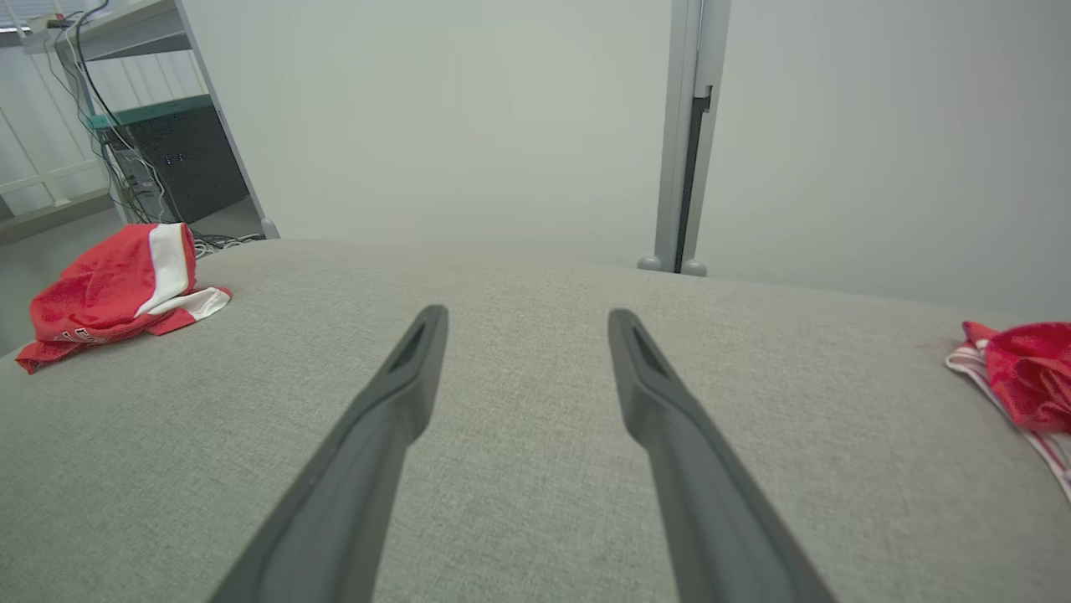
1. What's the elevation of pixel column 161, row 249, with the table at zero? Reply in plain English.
It's 6 centimeters up.
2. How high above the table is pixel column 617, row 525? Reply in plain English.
Its height is 0 centimeters.
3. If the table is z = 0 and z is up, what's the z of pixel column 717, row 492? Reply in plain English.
It's 13 centimeters up.
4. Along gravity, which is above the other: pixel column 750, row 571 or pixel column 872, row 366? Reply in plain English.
It's pixel column 750, row 571.
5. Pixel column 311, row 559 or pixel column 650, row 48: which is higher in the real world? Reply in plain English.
Pixel column 650, row 48 is higher.
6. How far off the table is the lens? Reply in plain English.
The camera is at 19 centimeters.
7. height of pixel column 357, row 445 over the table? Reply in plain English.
It's 14 centimeters up.
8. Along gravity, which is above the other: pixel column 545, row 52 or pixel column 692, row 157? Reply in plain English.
It's pixel column 545, row 52.
